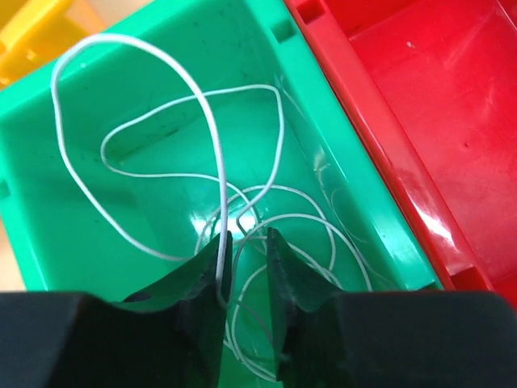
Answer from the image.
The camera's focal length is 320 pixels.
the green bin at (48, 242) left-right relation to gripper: left
